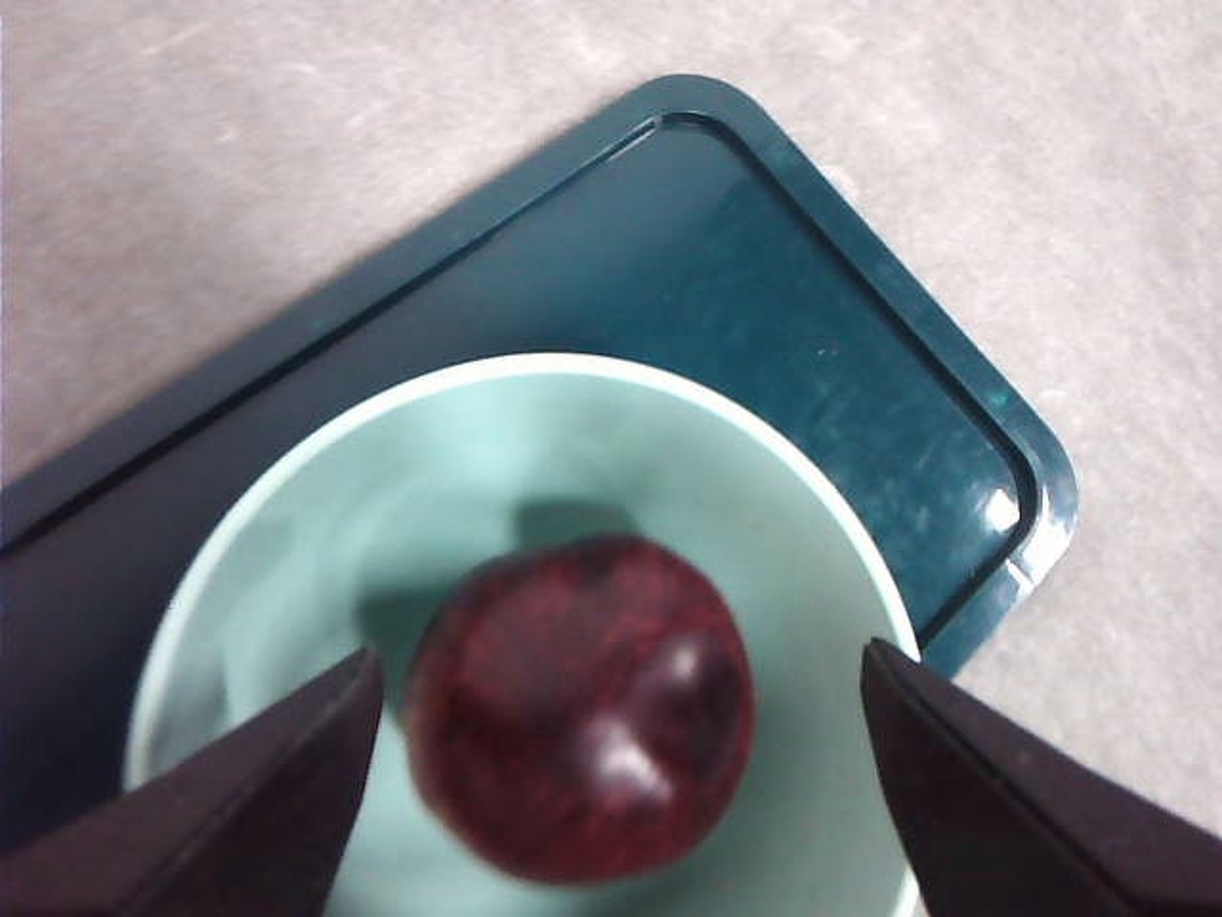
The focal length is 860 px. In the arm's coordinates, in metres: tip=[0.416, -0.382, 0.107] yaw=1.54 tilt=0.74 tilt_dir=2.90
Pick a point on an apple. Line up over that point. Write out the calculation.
Apple: at (579, 707)
Going straight down, the gripper lands at: (615, 680)
Gap right in the image ≈ -0.006 m
Gap up in the image ≈ -0.004 m
Image right, in the arm's axes = (cos(yaw), sin(yaw)) = (cos(1.54), sin(1.54)) = (0.031, 1.000)
Image up, in the arm's axes = (-sin(yaw), cos(yaw)) = (-1.000, 0.031)
Move = gap right × image right + gap up × image up = -0.006 × (0.031, 1.000) + (-0.004) × (-1.000, 0.031) = (0.004, -0.006) m
Goal = tip + move = (0.416, -0.382) + (0.004, -0.006) = (0.420, -0.388) m
Distance to move = √(0.004² + (-0.006)²) = 0.007 m
Lined up before the move (within 0.02 m)? 0.007 < 0.02, so yes
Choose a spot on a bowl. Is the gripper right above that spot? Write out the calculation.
Bowl: at (482, 459)
Going straight down, the gripper lands at: (615, 680)
Gap right in the image ≈ -0.022 m
Gap up in the image ≈ 0.044 m
Image right, in the arm's axes = (cos(yaw), sin(yaw)) = (cos(1.54), sin(1.54)) = (0.031, 1.000)
Image up, in the arm's axes = (-sin(yaw), cos(yaw)) = (-1.000, 0.031)
Move = gap right × image right + gap up × image up = -0.022 × (0.031, 1.000) + 0.044 × (-1.000, 0.031) = (-0.045, -0.021) m
Goal = tip + move = (0.416, -0.382) + (-0.045, -0.021) = (0.371, -0.403) m
Distance to move = √((-0.045)² + (-0.021)²) = 0.050 m
Lined up (within 0.02 m)? 0.050 ≥ 0.02, so no
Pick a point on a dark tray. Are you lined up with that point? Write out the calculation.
Dark tray: at (673, 237)
Going straight down, the gripper lands at: (615, 680)
Gap right in the image ≈ 0.023 m
Gap up in the image ≈ 0.118 m
Image right, in the arm's axes = (cos(yaw), sin(yaw)) = (cos(1.54), sin(1.54)) = (0.031, 1.000)
Image up, in the arm's axes = (-sin(yaw), cos(yaw)) = (-1.000, 0.031)
Move = gap right × image right + gap up × image up = 0.023 × (0.031, 1.000) + 0.118 × (-1.000, 0.031) = (-0.117, 0.027) m
Goal = tip + move = (0.416, -0.382) + (-0.117, 0.027) = (0.299, -0.355) m
Distance to move = √((-0.117)² + 0.027²) = 0.120 m
Lined up (within 0.02 m)? 0.120 ≥ 0.02, so no
